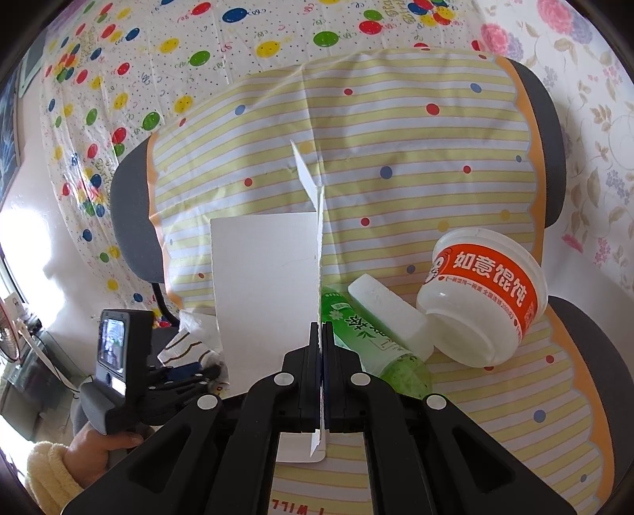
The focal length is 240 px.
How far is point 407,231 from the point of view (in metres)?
0.273

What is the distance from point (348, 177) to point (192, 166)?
0.689 feet

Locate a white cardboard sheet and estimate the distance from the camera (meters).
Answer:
(265, 277), 0.161 meters

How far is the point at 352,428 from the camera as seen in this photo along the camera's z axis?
6.4 centimetres

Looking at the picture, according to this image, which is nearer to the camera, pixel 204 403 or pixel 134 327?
pixel 204 403

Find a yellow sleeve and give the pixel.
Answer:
[52, 475]

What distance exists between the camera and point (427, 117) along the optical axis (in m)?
0.218

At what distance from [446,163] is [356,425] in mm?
275

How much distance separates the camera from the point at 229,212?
0.282m

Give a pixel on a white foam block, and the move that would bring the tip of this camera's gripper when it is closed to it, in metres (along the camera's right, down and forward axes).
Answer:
(390,313), offset (0.066, 0.005, 0.095)

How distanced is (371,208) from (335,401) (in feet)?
0.756

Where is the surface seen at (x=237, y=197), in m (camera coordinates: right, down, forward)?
(-0.098, -0.086, 0.272)

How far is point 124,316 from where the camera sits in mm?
160

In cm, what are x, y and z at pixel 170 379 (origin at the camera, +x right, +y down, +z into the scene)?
(-17.9, 13.2, 23.2)

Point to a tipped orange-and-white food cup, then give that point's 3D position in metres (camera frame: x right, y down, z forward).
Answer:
(487, 300), at (0.128, 0.024, 0.154)

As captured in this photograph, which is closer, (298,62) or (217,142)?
(217,142)

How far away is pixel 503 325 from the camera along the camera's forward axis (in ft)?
0.482

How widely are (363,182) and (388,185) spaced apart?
0.028 m

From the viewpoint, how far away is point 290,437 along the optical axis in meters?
0.156

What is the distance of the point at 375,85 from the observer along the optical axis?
0.725ft

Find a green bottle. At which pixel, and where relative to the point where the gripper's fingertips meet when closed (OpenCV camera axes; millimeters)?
(356, 329), offset (34, 20, 95)

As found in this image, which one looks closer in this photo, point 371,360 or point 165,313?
point 371,360
